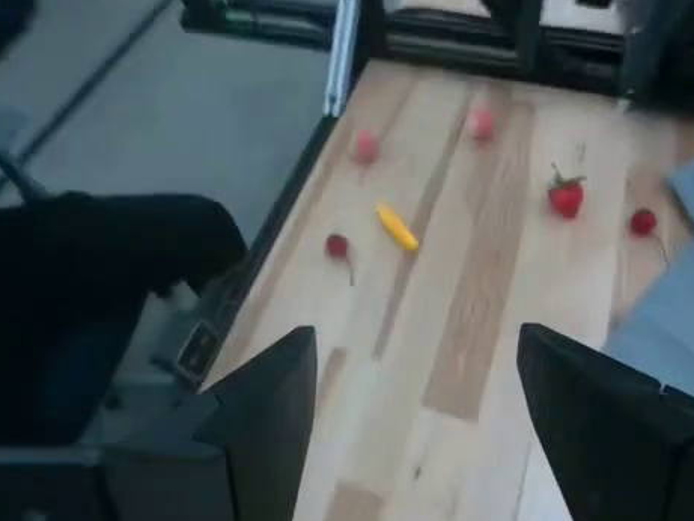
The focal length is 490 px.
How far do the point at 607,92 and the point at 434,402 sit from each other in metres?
0.411

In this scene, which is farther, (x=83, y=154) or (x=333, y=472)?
(x=83, y=154)

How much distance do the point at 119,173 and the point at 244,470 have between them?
5.927 ft

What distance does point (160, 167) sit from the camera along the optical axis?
1.677m

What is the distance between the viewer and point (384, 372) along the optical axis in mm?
416

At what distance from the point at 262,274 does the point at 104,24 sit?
224.4cm

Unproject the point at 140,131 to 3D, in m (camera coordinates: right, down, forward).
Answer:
(-0.737, -0.461, 1.776)

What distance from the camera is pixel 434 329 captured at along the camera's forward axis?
43.0cm

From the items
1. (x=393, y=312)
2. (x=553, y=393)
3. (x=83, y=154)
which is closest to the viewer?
(x=553, y=393)

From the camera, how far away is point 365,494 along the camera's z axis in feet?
1.211

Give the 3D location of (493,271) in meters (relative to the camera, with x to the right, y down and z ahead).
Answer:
(0.137, 0.011, 0.451)

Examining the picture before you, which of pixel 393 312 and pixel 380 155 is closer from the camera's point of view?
pixel 393 312

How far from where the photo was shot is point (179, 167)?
65.65 inches

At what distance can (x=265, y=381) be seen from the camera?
77 mm

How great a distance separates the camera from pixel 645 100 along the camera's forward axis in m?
0.521

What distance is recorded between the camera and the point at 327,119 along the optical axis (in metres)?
0.582

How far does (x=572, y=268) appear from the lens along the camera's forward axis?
0.442 meters

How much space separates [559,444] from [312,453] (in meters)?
0.333

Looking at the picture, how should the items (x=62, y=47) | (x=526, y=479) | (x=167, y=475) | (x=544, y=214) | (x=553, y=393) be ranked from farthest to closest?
(x=62, y=47) > (x=544, y=214) > (x=526, y=479) > (x=553, y=393) > (x=167, y=475)

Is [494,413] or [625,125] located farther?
[625,125]

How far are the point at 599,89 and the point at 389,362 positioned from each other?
0.402m

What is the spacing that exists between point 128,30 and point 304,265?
7.087ft

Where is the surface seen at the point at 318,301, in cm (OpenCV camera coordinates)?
(-2.6, 3.9, 45.7)
